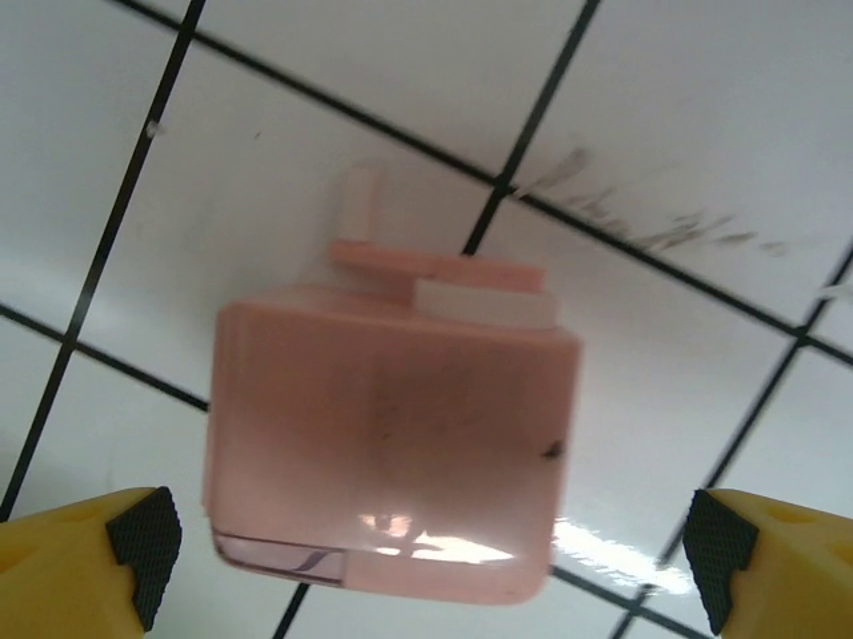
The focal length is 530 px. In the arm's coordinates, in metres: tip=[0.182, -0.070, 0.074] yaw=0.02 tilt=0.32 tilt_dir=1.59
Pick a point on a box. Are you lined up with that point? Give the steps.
Box: at (393, 446)
Where the gripper would land: (431, 478)
Gap right in the image ≈ -0.008 m
Gap up in the image ≈ 0.007 m
Image right, in the arm's axes = (cos(yaw), sin(yaw)) = (cos(0.02), sin(0.02)) = (1.000, 0.020)
Image up, in the arm's axes = (-sin(yaw), cos(yaw)) = (-0.020, 1.000)
Move = gap right * image right + gap up * image up = -0.008 * (1.000, 0.020) + 0.007 * (-0.020, 1.000) = (-0.008, 0.007) m
New position = tip + move = (0.182, -0.070) + (-0.008, 0.007) = (0.174, -0.063) m
Length of the move = sqrt((-0.008)^2 + 0.007^2) = 0.011 m
Lined up (within 0.02 m)? 0.011 < 0.02, so yes
